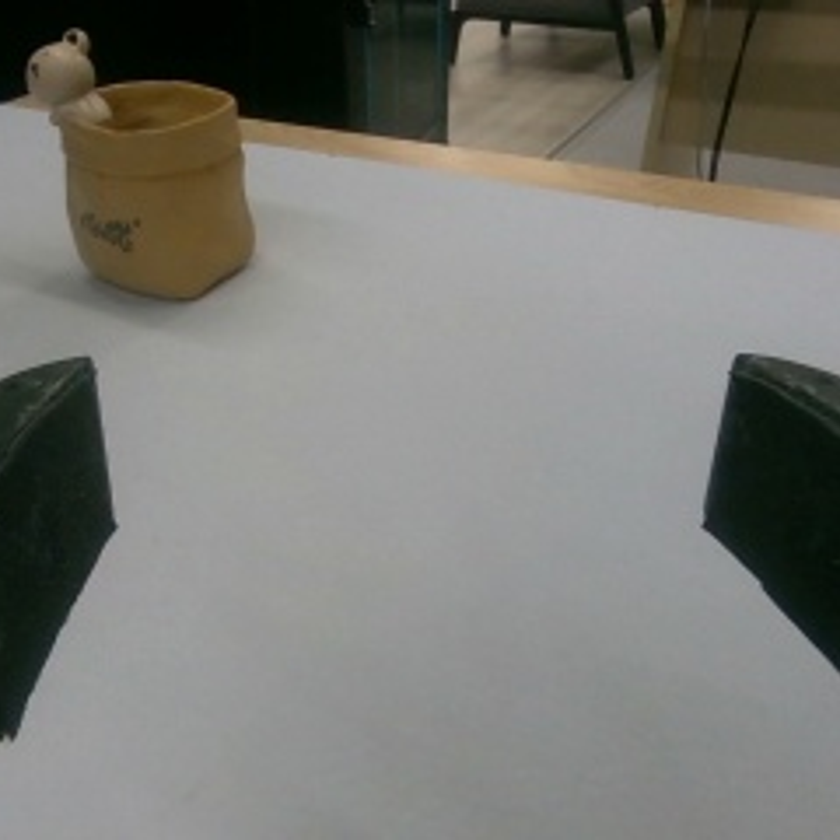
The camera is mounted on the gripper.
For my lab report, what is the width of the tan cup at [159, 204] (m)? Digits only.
0.080
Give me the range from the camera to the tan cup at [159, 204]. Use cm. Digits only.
31.6
